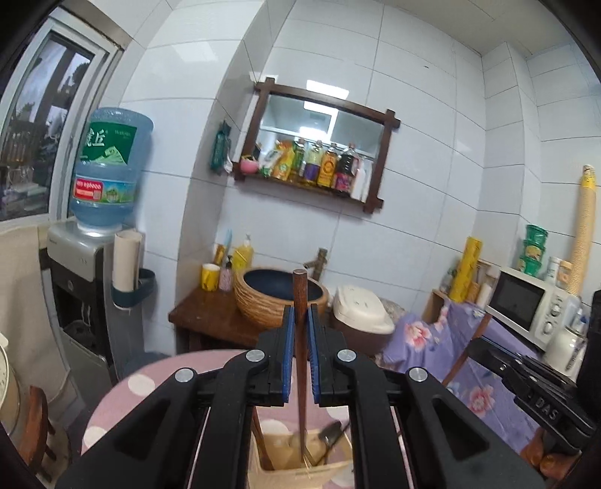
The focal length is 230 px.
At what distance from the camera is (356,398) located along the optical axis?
5.7 cm

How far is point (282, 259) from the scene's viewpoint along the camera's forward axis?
3.823ft

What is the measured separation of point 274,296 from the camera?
1.026m

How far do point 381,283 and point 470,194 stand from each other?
81.4 centimetres

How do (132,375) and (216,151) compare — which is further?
(216,151)

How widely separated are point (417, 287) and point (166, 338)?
1.333 metres

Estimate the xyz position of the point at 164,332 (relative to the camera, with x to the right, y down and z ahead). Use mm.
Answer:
(-569, 333, 800)

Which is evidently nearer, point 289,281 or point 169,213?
point 169,213

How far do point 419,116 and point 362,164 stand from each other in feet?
1.735

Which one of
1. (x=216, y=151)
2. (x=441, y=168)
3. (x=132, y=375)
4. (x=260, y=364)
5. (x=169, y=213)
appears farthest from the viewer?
(x=441, y=168)

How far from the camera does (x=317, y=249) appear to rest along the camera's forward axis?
116.0 cm

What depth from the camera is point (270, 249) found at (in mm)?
1152

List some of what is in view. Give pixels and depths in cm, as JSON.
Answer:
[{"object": "glossy wall tiles", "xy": [338, 234], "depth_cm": 114.9}]

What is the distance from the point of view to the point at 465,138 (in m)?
1.042

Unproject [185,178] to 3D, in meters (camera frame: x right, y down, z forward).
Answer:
(-0.394, -0.254, 0.689)

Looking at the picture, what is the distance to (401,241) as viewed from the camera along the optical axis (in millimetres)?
1164

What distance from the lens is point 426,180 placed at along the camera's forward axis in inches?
43.27

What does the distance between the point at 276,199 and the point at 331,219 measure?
28.8 cm
